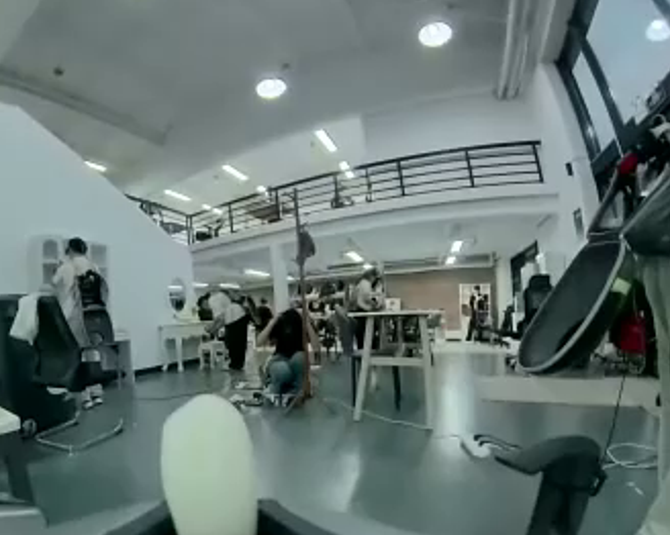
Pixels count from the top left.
closest to cam between the point at (152, 94) and the point at (176, 405)?
Answer:
The point at (176, 405)
Compared with the point at (150, 64), is the point at (440, 146) farther from the camera?
Answer:
Yes
Checking: how far is the point at (117, 399) from my camera right now? (in metres) Round it.
Answer:
2.3 m
distance from camera to the point at (409, 156)? (in metres) Round it.
Answer:
6.3 m
The point at (35, 88) — depth? (in metres) Round it.
Answer:
4.1 m
Measure how far the point at (409, 156) and the point at (440, 146) are from each other. (in metres) Round it.
Answer:
0.7 m
